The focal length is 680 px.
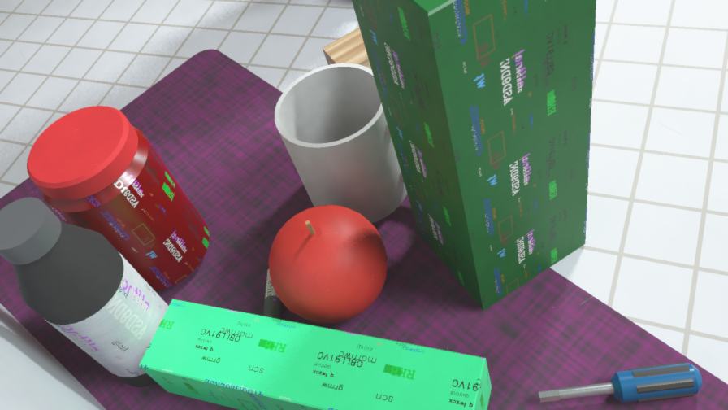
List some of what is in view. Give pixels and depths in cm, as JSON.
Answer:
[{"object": "box", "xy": [304, 365], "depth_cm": 35.3}, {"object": "jar", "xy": [119, 193], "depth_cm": 37.9}, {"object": "screwdriver", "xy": [638, 385], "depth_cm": 33.2}, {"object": "bottle", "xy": [82, 287], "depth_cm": 33.7}]

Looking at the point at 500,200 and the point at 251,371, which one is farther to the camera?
the point at 251,371

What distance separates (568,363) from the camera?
0.362m

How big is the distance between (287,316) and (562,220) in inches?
6.79

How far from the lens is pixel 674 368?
33.2cm

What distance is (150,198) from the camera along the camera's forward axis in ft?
1.303

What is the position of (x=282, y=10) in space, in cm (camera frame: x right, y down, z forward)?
(-7.3, -17.4, 61.3)

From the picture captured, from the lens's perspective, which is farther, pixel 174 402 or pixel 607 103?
pixel 607 103

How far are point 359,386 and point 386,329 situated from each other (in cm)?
6.3

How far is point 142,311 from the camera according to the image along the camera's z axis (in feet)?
1.233

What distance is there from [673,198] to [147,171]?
30.8 cm

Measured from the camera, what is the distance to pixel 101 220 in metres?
0.385

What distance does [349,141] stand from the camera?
386 mm

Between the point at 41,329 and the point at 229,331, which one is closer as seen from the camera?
the point at 229,331

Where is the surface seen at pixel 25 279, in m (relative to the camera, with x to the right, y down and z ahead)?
(-0.163, 0.036, 0.331)

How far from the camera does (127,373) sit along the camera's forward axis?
0.396 m

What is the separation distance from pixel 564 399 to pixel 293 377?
13.7cm

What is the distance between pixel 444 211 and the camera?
1.139 feet
